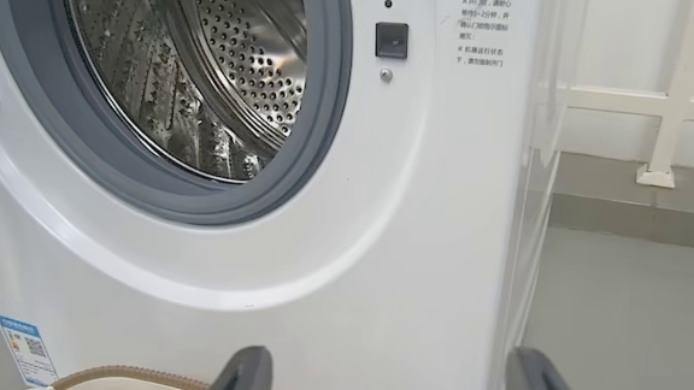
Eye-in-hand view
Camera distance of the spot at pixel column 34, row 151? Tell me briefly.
57cm.
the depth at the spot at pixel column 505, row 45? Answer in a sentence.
I'd say 35cm.
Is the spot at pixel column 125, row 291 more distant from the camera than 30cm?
yes
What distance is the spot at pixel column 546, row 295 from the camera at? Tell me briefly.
Estimated at 94cm.
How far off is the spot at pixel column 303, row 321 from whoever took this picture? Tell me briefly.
50cm.
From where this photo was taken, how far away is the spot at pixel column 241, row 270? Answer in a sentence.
It's about 53cm away.
